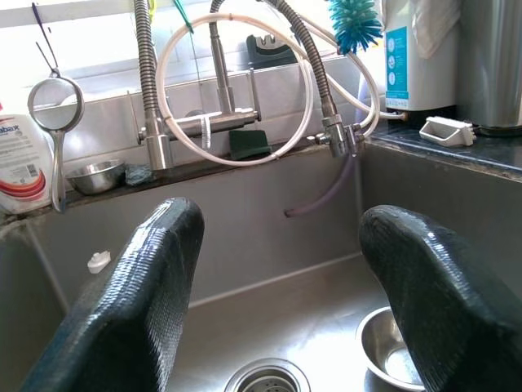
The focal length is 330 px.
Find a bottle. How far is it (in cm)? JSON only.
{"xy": [26, 155], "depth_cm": 43.3}
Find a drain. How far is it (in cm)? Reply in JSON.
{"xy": [272, 375], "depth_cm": 41.4}
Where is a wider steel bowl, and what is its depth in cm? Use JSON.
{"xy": [95, 179], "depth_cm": 46.3}
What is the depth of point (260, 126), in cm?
55.4
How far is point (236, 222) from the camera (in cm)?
53.4
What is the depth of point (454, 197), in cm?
36.4
